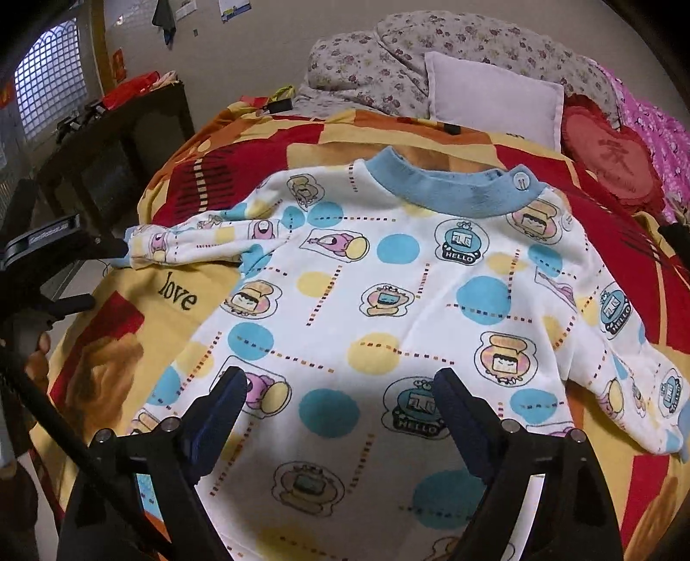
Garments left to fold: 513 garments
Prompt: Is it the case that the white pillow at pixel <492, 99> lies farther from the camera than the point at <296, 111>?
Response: No

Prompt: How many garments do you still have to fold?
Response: I still have 513 garments to fold.

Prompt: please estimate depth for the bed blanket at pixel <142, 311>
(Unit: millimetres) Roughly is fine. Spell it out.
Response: One hundred ninety-three millimetres

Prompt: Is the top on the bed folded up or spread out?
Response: It is spread out flat, with its sleeves stretched to the sides.

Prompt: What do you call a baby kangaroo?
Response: A baby kangaroo is called a joey.

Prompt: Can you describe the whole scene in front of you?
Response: I'm looking at a bed with a long-sleeved patterned top laid out on a colourful blanket. Behind it are bedding and cushions, and to the left there is a dark piece of furniture near a window. Black gripper parts can be seen at the bottom and left of my view.

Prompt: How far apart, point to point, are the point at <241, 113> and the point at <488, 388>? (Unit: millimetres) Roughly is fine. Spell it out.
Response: Seven hundred twenty-five millimetres

